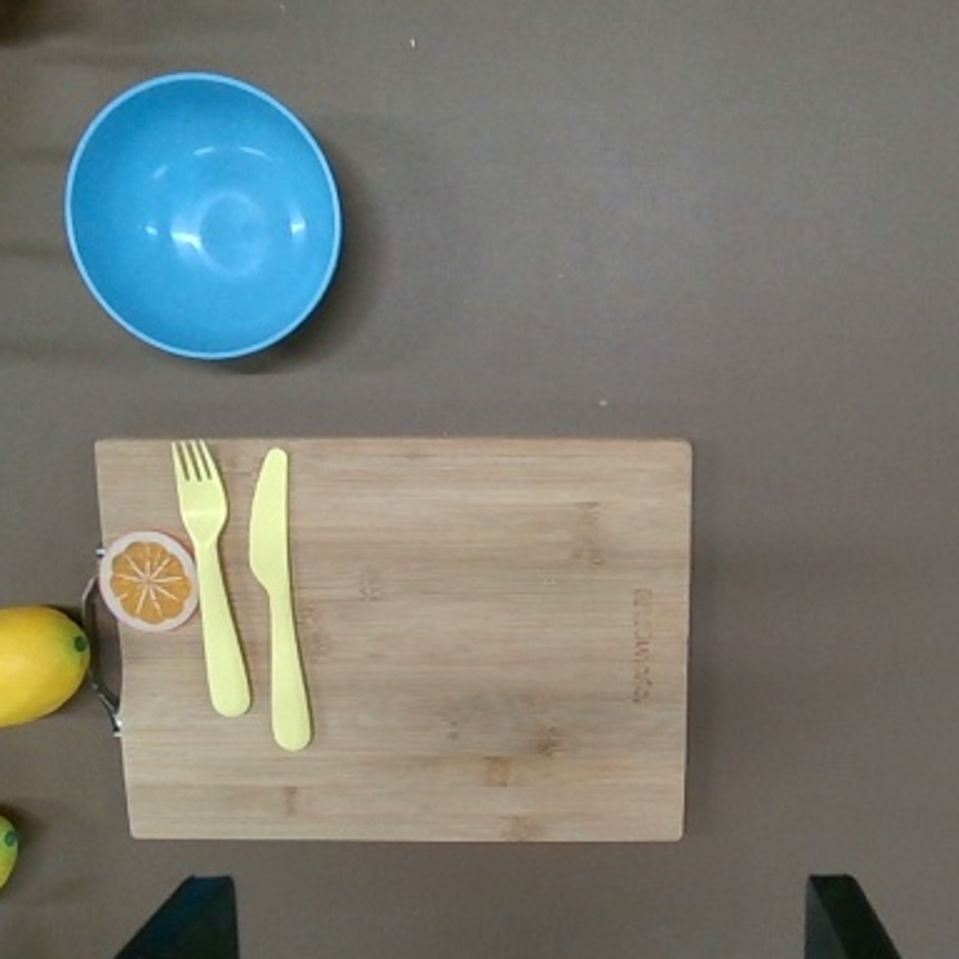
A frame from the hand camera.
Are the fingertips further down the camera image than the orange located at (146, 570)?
Yes.
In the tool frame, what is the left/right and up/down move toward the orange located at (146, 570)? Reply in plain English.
Pointing the fingers straight at the orange located at (146, 570) calls for a shift of 9.3 inches to the left and 0.3 inches up.
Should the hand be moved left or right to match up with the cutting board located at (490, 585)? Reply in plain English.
The cutting board located at (490, 585) is positioned to the gripper's left.
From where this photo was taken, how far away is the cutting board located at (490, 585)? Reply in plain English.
The cutting board located at (490, 585) appears at a camera distance of 21.5 inches.
